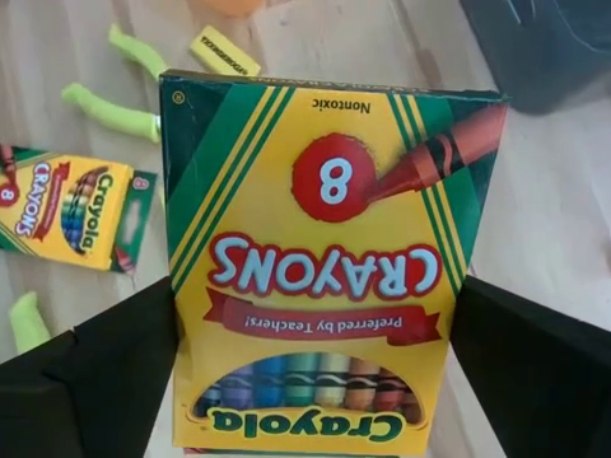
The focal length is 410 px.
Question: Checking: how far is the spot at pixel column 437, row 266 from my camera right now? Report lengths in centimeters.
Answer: The depth is 9.3 centimeters.

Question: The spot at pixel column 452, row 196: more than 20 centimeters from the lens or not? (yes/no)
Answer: No.

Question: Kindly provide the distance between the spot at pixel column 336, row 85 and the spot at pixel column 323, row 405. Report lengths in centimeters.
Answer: About 7.4 centimeters, straight-line.

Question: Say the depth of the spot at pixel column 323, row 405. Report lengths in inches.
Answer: Roughly 4.0 inches.

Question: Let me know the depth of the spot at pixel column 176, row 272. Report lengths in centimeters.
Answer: Roughly 9.0 centimeters.

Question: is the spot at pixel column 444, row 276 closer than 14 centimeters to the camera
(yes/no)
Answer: Yes.

